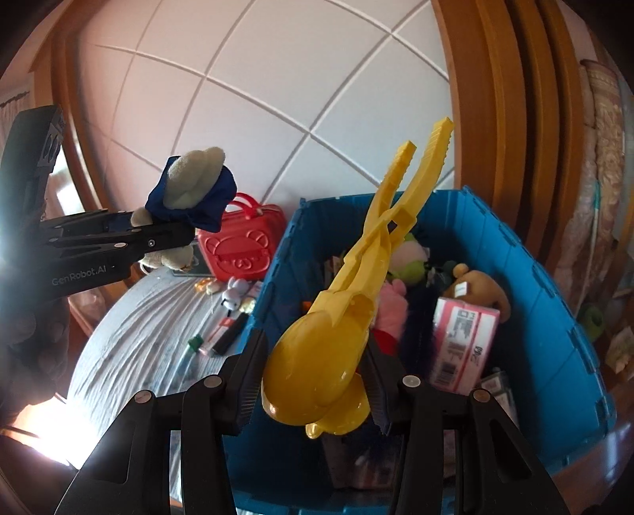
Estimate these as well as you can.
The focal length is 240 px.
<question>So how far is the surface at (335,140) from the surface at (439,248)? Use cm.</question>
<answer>My estimate is 43.4 cm.</answer>
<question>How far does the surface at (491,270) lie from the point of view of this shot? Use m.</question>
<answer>0.364 m, roughly.</answer>
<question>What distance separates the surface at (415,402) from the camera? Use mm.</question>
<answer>It's about 64 mm away.</answer>
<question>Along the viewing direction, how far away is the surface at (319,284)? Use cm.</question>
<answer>Close to 53.2 cm.</answer>
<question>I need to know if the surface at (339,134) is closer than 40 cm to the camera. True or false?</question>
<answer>False.</answer>
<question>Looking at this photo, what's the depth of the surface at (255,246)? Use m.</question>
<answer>The surface at (255,246) sits about 0.737 m away.</answer>
